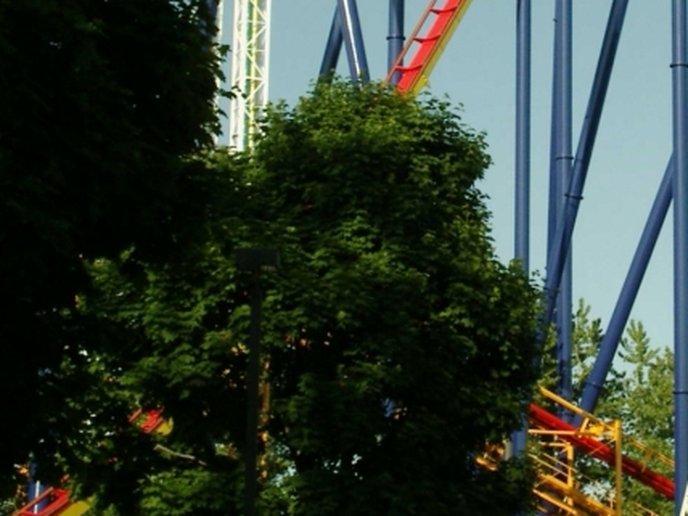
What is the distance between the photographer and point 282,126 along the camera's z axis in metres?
23.4

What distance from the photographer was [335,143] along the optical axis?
22838mm

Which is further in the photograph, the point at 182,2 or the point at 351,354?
the point at 351,354

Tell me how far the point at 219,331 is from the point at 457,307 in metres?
2.88

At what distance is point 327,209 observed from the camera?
22715mm

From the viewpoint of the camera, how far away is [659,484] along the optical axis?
111ft

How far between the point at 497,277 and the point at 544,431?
6277 mm

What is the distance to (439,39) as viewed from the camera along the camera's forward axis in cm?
2982

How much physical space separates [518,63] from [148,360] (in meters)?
14.7

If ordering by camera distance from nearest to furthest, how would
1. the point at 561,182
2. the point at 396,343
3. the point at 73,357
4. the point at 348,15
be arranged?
the point at 73,357 → the point at 396,343 → the point at 348,15 → the point at 561,182

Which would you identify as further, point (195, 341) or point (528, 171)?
point (528, 171)

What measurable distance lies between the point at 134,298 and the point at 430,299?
11.4 ft

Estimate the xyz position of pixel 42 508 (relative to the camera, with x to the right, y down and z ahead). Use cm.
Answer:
(-410, 340, 2625)

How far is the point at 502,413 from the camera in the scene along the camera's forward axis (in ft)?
73.8

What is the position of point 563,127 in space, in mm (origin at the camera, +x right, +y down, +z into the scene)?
(3875, -2293, 32964)

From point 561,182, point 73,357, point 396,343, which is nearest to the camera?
point 73,357

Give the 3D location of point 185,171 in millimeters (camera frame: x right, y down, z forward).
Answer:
(-1157, -638, 13838)

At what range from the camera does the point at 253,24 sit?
4905 cm

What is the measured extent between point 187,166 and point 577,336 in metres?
42.3

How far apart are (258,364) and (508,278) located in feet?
22.5

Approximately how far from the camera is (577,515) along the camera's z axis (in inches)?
1145

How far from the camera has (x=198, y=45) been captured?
13.9 m

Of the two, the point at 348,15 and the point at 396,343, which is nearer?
the point at 396,343
